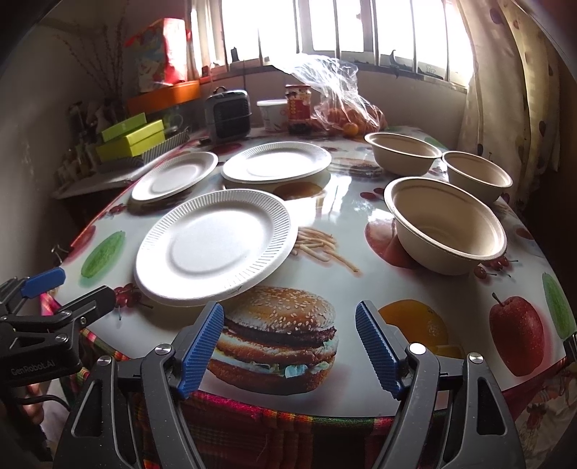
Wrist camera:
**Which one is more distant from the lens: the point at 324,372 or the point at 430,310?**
the point at 430,310

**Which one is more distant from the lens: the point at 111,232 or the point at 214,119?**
the point at 214,119

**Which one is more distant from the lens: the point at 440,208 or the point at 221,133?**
the point at 221,133

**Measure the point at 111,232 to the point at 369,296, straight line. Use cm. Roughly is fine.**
35 centimetres

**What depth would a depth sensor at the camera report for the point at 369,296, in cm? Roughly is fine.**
16 centimetres

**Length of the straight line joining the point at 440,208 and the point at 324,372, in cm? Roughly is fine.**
22 centimetres

